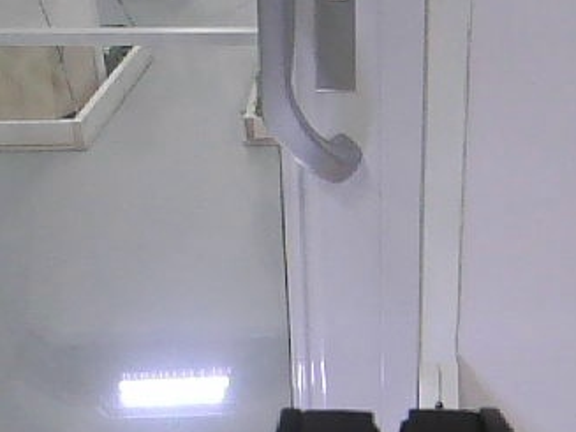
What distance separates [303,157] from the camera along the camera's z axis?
25.54 inches

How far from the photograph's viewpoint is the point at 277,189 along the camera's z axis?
709mm

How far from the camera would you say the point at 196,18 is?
627 mm

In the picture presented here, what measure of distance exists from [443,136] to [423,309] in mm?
150

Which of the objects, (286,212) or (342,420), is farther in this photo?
(286,212)

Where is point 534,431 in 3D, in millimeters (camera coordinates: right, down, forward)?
(201, 177, 695)

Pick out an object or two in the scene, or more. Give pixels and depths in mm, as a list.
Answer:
- handle (289,39): 607 mm

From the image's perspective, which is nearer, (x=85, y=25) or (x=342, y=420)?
(x=342, y=420)

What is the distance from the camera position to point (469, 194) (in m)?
0.660

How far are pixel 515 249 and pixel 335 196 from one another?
0.492 ft

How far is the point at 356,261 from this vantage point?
695mm

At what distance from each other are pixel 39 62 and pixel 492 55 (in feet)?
1.034

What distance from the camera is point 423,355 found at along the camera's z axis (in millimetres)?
712

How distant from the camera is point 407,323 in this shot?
712mm

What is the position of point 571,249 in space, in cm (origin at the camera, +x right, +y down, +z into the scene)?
(22.6, 2.7, 67.7)

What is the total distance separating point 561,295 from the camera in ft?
2.285

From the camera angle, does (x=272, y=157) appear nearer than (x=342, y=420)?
No

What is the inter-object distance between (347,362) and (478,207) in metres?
0.171
